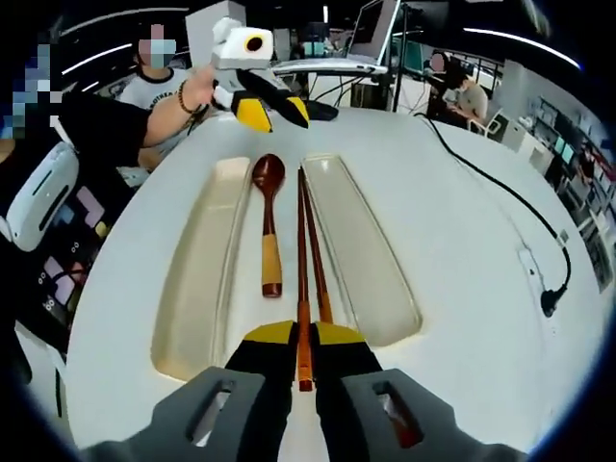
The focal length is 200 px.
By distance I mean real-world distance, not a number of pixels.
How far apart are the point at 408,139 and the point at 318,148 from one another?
0.621ft

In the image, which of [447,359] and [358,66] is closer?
[447,359]

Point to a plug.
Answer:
[549,299]

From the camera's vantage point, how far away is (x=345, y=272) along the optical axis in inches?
6.17

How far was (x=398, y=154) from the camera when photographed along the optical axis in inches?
11.10

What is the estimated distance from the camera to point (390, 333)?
122mm

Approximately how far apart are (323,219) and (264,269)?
0.247ft

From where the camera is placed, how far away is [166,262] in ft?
0.54

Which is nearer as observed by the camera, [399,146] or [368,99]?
[399,146]

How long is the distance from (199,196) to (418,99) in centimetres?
190.5

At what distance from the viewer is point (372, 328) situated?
126 millimetres

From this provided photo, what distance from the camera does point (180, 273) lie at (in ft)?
0.51

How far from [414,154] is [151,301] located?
400 millimetres

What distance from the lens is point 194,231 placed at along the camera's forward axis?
18.8cm

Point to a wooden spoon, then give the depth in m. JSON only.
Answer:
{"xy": [270, 226], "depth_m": 0.182}

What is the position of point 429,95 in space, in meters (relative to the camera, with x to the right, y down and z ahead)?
(1.111, -1.207, 1.265)

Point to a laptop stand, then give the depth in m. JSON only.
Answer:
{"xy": [332, 65], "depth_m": 0.334}

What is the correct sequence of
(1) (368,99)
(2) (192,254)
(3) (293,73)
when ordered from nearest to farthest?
(2) (192,254) < (3) (293,73) < (1) (368,99)

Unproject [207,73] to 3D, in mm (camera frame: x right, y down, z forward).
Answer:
(-143, -228, 203)

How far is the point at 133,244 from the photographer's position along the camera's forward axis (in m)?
0.18
